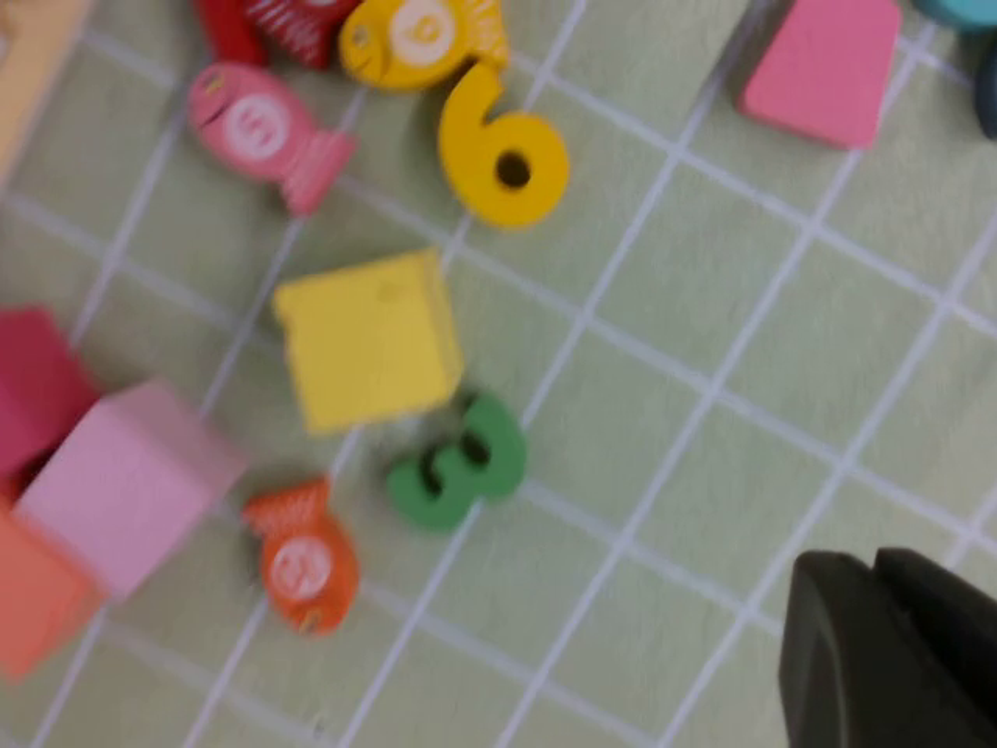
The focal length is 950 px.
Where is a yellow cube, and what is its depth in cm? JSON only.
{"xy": [371, 337], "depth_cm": 21.8}
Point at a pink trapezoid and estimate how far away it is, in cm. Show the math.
Location: (824, 70)
Edges: (764, 51), (889, 79)
Apparent size = sqrt((889 - 764)^2 + (79 - 51)^2) = 128 px
Actual size: about 3.0 cm
Distance = focal length * actual size / apparent size = 950 * 3.0 / 128 = 22.3 cm
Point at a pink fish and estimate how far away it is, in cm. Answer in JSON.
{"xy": [257, 131], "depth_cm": 23.5}
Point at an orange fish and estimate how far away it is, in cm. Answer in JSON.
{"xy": [304, 563], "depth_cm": 25.1}
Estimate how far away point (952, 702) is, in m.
0.081
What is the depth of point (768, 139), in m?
0.240
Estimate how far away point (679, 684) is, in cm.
26.3
